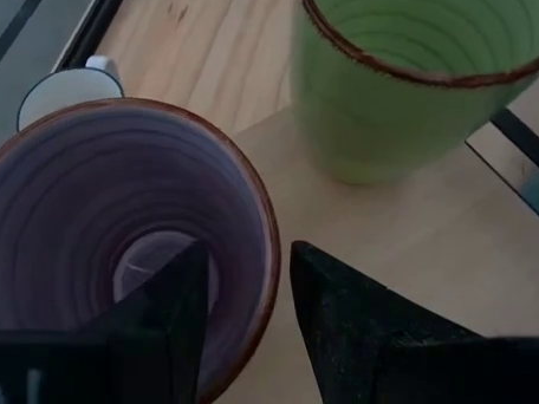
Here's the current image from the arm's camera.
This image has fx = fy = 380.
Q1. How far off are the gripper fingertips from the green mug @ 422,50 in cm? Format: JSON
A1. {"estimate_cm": 13.4}

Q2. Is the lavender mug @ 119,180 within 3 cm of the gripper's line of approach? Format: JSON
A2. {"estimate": false}

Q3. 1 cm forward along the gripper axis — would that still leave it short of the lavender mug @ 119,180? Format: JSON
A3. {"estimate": true}

